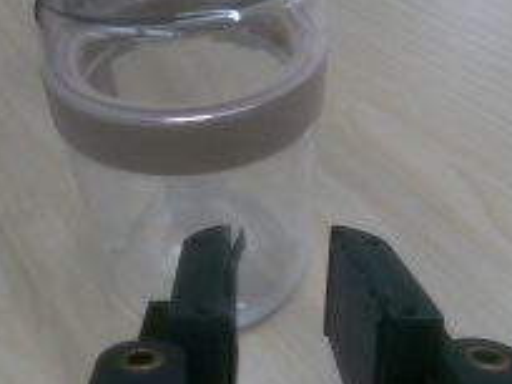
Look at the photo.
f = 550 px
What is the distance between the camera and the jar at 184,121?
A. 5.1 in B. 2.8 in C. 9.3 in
A
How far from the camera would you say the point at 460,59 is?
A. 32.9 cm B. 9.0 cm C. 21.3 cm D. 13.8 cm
A
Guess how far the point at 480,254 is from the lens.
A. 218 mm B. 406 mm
A
